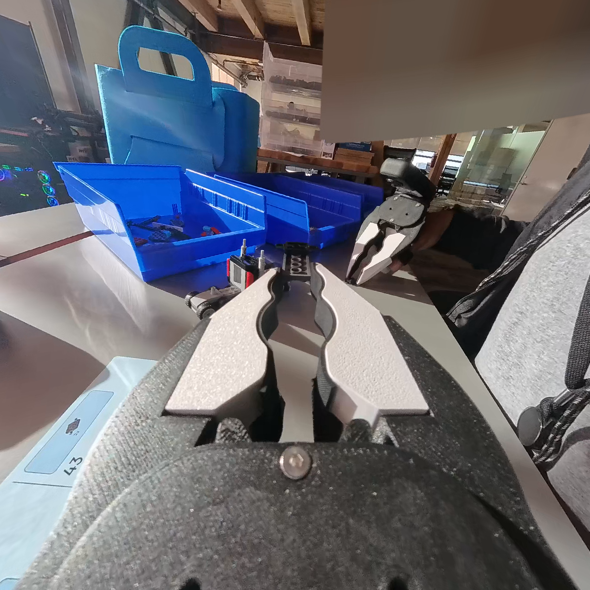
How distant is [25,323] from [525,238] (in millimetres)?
544

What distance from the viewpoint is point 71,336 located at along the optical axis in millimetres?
233

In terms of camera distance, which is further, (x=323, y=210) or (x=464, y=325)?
(x=323, y=210)

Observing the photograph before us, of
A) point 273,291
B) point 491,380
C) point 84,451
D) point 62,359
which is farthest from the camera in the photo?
point 491,380

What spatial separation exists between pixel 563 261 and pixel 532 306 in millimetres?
42

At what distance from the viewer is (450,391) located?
0.224 ft

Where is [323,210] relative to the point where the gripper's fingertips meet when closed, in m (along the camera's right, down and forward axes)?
(0.071, -0.196, 0.471)

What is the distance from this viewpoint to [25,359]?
0.675 ft

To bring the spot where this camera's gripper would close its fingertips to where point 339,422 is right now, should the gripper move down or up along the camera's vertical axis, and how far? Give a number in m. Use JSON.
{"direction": "down", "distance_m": 0.117}

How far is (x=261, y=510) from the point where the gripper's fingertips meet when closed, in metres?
0.121

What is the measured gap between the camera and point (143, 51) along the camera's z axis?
4.653 meters

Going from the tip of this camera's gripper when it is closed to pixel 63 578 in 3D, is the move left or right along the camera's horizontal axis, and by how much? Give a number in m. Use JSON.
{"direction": "left", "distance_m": 0.035}

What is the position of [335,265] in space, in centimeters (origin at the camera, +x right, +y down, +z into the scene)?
(7.6, -5.5, 46.3)

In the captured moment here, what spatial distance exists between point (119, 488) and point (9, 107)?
4.953m

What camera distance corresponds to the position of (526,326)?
0.730 ft

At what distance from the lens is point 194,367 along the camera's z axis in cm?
7.5

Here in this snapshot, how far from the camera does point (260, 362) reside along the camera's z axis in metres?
0.077

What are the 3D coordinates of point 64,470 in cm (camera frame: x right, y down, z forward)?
(-13.6, 10.3, 14.6)

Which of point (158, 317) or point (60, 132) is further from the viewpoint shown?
point (60, 132)

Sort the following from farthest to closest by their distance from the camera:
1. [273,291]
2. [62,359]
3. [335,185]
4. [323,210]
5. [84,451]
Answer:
[335,185] > [323,210] > [62,359] > [84,451] > [273,291]

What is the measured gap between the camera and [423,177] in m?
0.349

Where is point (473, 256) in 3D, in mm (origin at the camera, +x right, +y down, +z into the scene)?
(314, -67, 435)

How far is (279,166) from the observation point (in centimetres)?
264.3

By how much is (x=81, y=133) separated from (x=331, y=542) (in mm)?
4241

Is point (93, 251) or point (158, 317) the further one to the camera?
point (93, 251)

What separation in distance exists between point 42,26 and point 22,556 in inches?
223.38

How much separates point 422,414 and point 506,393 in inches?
9.48
